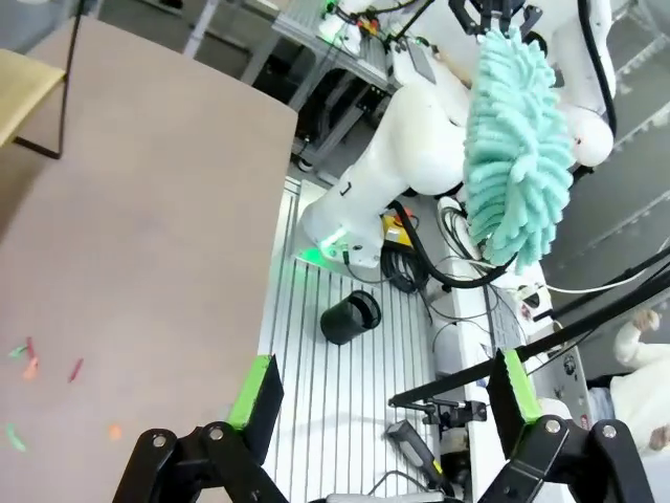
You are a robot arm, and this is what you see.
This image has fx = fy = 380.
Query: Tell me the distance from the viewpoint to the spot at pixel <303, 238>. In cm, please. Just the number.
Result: 82.8
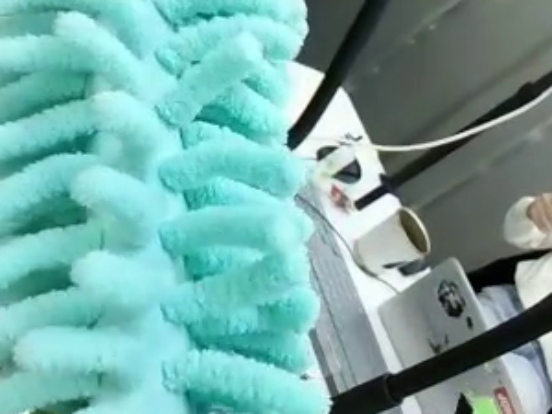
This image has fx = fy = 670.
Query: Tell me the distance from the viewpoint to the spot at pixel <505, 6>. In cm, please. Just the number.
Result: 230.7
